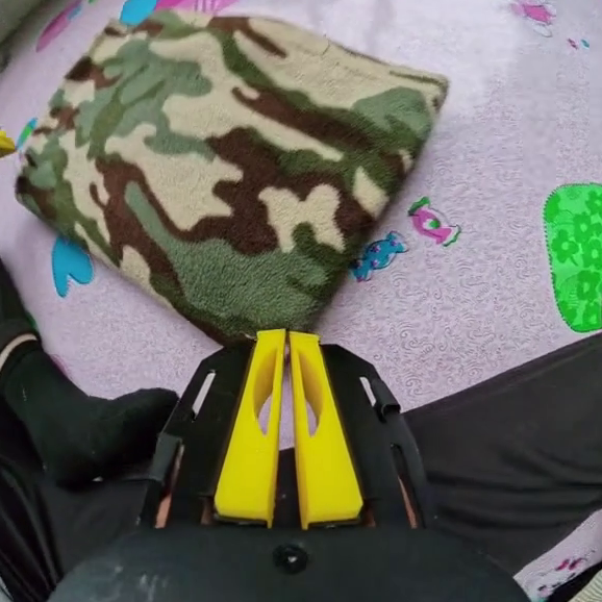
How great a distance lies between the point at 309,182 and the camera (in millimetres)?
211

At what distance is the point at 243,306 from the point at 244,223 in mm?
64

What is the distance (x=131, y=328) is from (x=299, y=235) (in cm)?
21.1

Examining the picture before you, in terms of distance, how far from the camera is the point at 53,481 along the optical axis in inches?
9.12

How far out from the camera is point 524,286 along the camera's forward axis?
0.684 ft

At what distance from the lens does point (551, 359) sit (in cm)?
18.9

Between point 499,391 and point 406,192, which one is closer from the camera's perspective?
point 499,391

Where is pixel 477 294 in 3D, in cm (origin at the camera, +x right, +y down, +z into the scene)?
(14.6, -0.8, 21.7)

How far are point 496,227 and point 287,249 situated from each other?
17.6 centimetres

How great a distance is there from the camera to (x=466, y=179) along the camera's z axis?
0.215m

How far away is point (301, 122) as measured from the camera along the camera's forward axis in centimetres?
21.4

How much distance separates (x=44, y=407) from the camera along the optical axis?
0.783 feet

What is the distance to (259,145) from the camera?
21.7 cm

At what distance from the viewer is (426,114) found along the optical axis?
19.0 centimetres

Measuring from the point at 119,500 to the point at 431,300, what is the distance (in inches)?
14.83

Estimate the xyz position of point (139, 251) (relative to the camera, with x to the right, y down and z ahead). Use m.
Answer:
(-0.147, -0.048, 0.242)

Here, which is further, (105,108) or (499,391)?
(105,108)

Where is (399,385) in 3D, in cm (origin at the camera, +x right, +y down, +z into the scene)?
(8.4, 7.0, 23.2)

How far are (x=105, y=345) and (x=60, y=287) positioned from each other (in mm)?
117

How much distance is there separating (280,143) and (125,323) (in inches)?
9.52
